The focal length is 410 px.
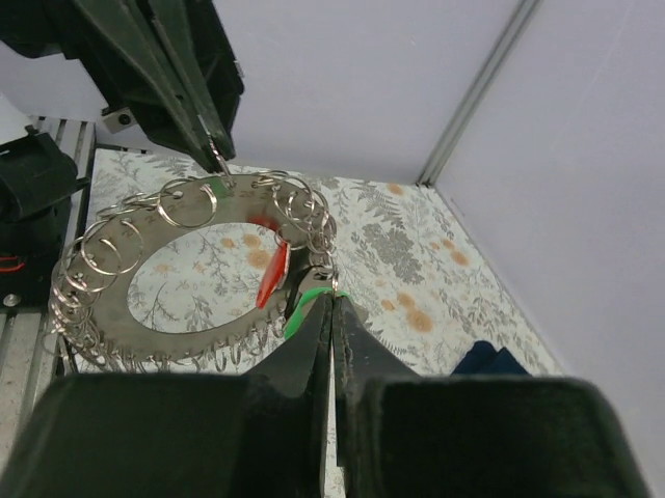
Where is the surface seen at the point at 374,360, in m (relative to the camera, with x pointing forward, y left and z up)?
(0.086, -0.008, -0.023)

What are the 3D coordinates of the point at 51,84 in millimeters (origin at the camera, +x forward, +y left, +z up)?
(642, 455, 271)

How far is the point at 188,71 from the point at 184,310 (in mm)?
390

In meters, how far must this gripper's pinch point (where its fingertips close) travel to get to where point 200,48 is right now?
0.15

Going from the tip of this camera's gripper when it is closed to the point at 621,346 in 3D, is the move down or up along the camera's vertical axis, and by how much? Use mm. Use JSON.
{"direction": "down", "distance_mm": 121}

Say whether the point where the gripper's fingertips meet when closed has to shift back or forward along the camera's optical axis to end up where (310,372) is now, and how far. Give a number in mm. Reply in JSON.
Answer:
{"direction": "back", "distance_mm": 71}

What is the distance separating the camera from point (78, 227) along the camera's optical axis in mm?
538

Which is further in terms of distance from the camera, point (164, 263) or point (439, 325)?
point (439, 325)

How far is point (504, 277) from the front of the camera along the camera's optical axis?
80.1 centimetres

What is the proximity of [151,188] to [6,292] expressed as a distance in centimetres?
26.1

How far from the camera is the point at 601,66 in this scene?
2.114 ft

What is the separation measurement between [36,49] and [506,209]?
76.4 cm

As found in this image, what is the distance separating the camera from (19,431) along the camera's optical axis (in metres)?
0.36

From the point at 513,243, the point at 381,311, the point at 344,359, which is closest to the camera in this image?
the point at 344,359

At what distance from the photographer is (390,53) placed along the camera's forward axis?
2.496ft

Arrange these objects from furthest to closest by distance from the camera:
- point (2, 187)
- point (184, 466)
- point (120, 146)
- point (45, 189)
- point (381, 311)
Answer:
point (120, 146) > point (381, 311) > point (45, 189) > point (2, 187) > point (184, 466)

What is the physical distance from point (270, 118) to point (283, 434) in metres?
0.81

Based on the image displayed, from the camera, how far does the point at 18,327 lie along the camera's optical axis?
42.2cm

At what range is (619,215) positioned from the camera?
61.5cm

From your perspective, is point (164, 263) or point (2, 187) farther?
point (164, 263)

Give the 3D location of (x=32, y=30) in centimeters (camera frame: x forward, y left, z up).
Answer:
(26.0, 19.6, 14.4)

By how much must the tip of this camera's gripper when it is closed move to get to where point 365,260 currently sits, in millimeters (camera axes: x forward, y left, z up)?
(544, -50, 6)

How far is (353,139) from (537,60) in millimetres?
378

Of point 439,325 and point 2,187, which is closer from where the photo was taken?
point 2,187

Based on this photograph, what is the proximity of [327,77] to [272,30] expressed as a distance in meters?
0.13

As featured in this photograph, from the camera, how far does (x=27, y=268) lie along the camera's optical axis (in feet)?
1.50

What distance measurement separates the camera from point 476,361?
1.937ft
